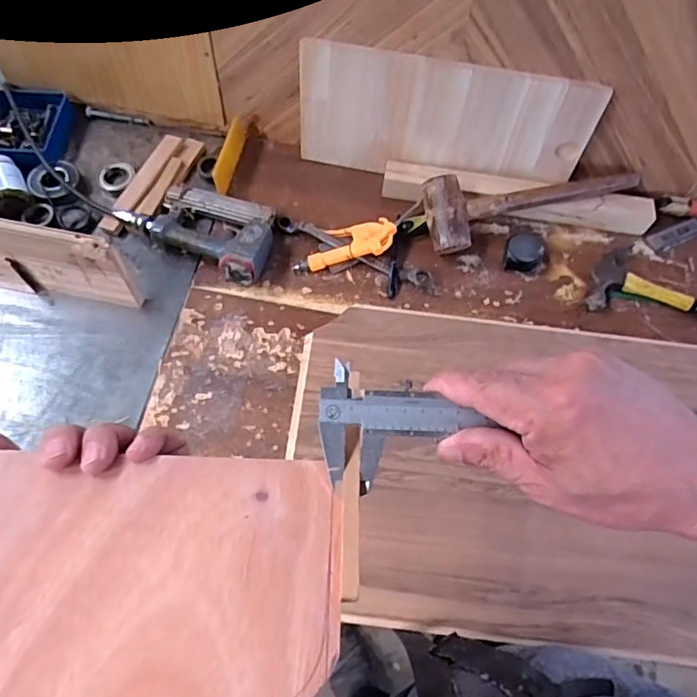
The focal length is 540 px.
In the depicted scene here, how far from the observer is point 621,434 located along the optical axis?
24.5 centimetres

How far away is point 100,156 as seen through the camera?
874mm

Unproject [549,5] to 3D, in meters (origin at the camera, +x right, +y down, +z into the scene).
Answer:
(0.236, -0.403, 0.631)

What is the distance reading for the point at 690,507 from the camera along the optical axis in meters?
0.248

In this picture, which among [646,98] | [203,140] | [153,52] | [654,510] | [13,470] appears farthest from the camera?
[203,140]

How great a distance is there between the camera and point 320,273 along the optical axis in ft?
2.604

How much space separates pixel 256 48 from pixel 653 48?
51.3 cm

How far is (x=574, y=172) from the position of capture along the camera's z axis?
84.0 centimetres

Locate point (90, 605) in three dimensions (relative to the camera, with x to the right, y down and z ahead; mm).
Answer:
(-128, 127, 265)

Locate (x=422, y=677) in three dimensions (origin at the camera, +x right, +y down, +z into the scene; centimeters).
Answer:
(6.1, 27.0, 44.0)

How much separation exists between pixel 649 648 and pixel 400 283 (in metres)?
0.534

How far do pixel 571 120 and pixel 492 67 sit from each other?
134 millimetres

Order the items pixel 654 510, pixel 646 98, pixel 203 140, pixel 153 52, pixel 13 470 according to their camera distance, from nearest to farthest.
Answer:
pixel 654 510 < pixel 13 470 < pixel 646 98 < pixel 153 52 < pixel 203 140

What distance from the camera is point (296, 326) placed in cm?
76.2

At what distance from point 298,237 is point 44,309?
374 millimetres

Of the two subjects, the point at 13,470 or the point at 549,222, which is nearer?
the point at 13,470

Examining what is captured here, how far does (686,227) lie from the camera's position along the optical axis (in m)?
0.835

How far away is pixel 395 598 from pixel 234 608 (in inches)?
15.05

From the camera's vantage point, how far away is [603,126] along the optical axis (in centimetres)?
76.3

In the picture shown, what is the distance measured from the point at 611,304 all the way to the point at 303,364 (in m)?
0.465

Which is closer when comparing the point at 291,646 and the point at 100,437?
the point at 291,646

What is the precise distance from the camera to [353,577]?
271mm

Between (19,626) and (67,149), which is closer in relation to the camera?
(19,626)
